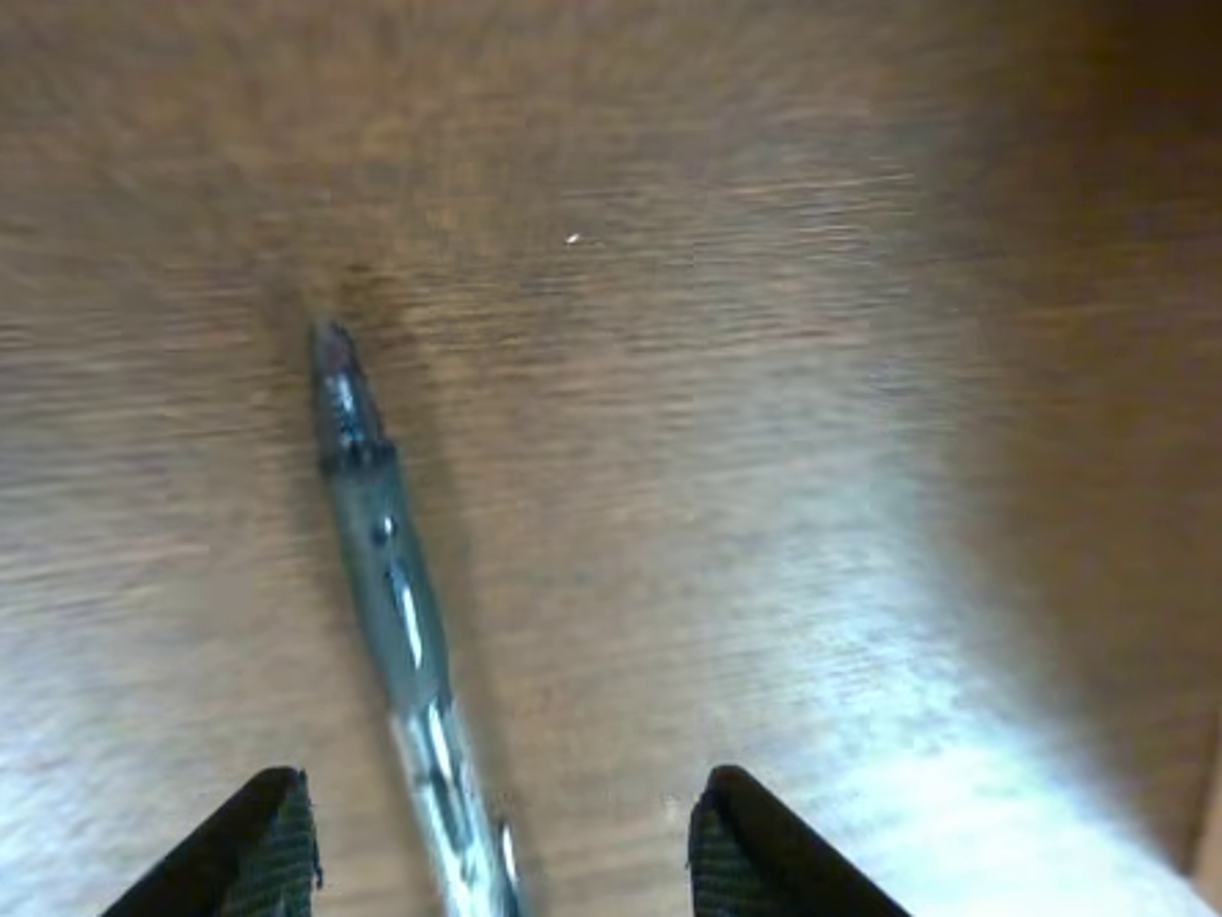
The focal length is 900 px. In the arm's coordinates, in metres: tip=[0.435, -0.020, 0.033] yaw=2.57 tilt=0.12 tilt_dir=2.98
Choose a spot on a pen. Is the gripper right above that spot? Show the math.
Pen: at (386, 596)
Going straight down, the gripper lands at: (483, 601)
Gap right in the image ≈ -0.014 m
Gap up in the image ≈ 0.004 m
Image right, in the arm's axes = (cos(yaw), sin(yaw)) = (cos(2.57), sin(2.57)) = (-0.841, 0.541)
Image up, in the arm's axes = (-sin(yaw), cos(yaw)) = (-0.541, -0.841)
Move = gap right × image right + gap up × image up = -0.014 × (-0.841, 0.541) + 0.004 × (-0.541, -0.841) = (0.010, -0.011) m
Goal = tip + move = (0.435, -0.020) + (0.010, -0.011) = (0.445, -0.031) m
Distance to move = √(0.010² + (-0.011)²) = 0.015 m
Lined up (within 0.02 m)? 0.015 < 0.02, so yes
